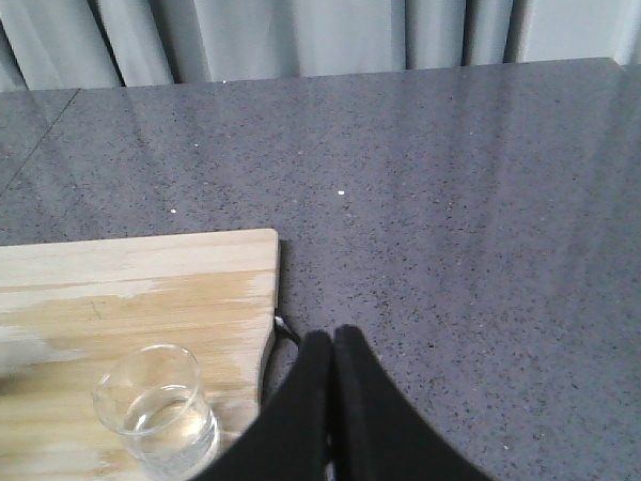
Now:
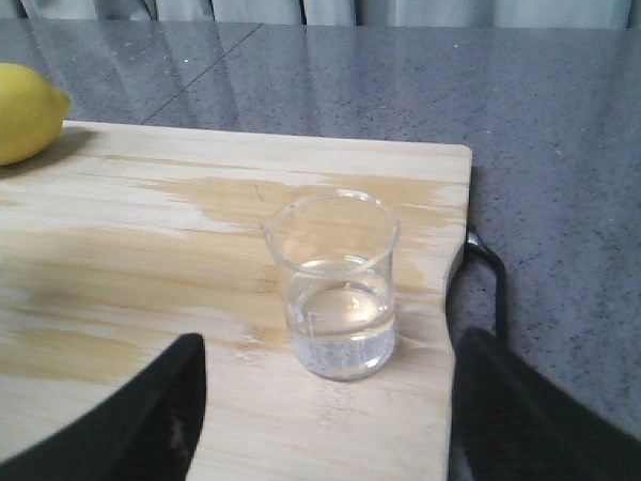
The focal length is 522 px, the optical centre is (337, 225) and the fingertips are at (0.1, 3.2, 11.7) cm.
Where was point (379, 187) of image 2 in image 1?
[202, 285]
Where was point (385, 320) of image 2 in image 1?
[207, 429]
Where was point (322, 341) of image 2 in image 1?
[160, 461]
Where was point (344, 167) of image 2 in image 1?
[171, 268]
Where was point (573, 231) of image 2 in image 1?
[357, 294]
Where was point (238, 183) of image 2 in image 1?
[76, 302]
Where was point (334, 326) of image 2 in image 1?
[169, 445]
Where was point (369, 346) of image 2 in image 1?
[198, 453]
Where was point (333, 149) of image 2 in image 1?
[159, 248]
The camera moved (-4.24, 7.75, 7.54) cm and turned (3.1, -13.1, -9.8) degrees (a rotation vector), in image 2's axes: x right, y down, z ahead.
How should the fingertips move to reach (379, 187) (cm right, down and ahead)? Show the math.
Same point in image 1: (202, 285)
Lens distortion: small
Without the rotation = (202, 285) rotated by (-3.1, 13.1, 9.8) degrees = (313, 298)
Parallax in y = 298 - 187 = 111 px
Pixels from centre = 298 - 225 = 73 px
Depth = (focal length · move down - pixels from centre · move ahead) / parallax = (522 · 7.75 - 73 · 7.54) / 111 = (4045.5 - 550.42) / 111 = 3495.08 / 111 = 31.5 cm
Right of the camera = (x - centre x) · depth / focal length = (379 - 337) · 31.5 / 522 = 2.5 cm
Down from the camera = (y - centre y) · depth / focal length = (187 - 225) · 31.5 / 522 = -2.3 cm
Offset = (right, down, depth) - fingertips = (2.5, -2.3, 31.5) - (0.1, 3.2, 11.7) = (2.4, -5.5, 19.8) cm
Between the fingers? no
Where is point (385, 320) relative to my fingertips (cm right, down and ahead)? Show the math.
Same point in image 1: (207, 429)
Lens distortion: small
Without the rotation = (207, 429) rotated by (-3.1, 13.1, 9.8) degrees = (293, 439)
Parallax in y = 439 - 320 = 119 px
Pixels from centre = 439 - 225 = 214 px
Depth = (focal length · move down - pixels from centre · move ahead) / parallax = (522 · 7.75 - 214 · 7.54) / 119 = (4045.5 - 1613.56) / 119 = 2431.94 / 119 = 20.4 cm
Right of the camera = (x - centre x) · depth / focal length = (385 - 337) · 20.4 / 522 = 1.9 cm
Down from the camera = (y - centre y) · depth / focal length = (320 - 225) · 20.4 / 522 = 3.7 cm
Offset = (right, down, depth) - fingertips = (1.9, 3.7, 20.4) - (0.1, 3.2, 11.7) = (1.8, 0.5, 8.7) cm
Between the fingers? no
